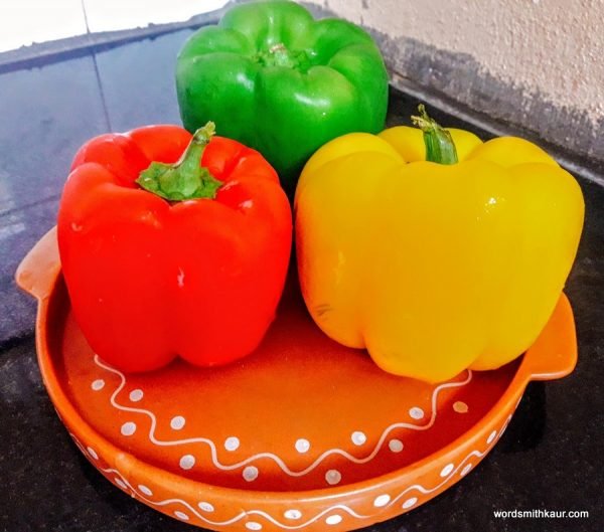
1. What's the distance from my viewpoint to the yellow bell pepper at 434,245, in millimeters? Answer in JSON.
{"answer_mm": 335}
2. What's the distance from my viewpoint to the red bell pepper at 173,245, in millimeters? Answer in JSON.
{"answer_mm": 343}
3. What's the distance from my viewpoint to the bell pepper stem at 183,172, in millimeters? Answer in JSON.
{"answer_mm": 349}
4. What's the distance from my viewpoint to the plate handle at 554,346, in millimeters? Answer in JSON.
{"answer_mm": 365}
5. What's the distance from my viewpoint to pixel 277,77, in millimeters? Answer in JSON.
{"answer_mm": 389}
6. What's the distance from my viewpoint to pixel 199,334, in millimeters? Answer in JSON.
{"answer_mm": 358}
